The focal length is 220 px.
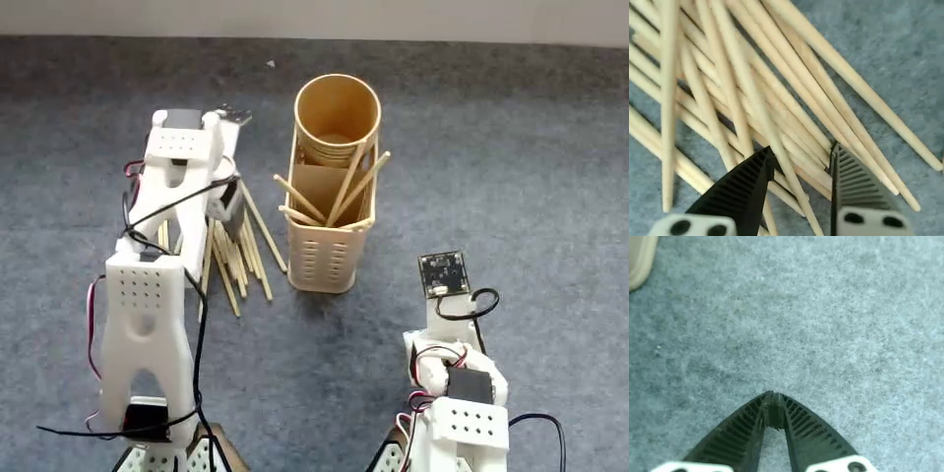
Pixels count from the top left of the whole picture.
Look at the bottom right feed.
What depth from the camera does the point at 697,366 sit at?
0.125 m

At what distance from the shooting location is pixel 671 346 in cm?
12.4

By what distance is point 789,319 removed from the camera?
13.3 centimetres

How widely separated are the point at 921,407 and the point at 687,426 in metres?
0.140

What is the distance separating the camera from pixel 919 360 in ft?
0.469

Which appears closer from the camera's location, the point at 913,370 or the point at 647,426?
the point at 647,426

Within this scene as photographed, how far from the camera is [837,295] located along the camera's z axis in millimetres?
138

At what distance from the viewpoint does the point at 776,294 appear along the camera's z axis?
13.3cm

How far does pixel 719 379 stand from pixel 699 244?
0.258 feet

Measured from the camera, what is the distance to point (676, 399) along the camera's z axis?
12.2 cm

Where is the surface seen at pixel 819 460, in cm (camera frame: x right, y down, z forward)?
(1.0, 3.7, 7.7)

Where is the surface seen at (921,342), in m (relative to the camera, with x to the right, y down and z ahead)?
(0.084, -0.008, 0.144)

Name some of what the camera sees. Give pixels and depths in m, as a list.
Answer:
- basket (639, 261): 0.118 m

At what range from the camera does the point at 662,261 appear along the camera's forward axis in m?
0.126

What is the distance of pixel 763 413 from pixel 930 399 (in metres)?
0.109

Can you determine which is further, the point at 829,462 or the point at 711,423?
the point at 711,423

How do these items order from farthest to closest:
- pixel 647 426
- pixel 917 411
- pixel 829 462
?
1. pixel 917 411
2. pixel 647 426
3. pixel 829 462

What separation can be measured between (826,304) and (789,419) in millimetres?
74
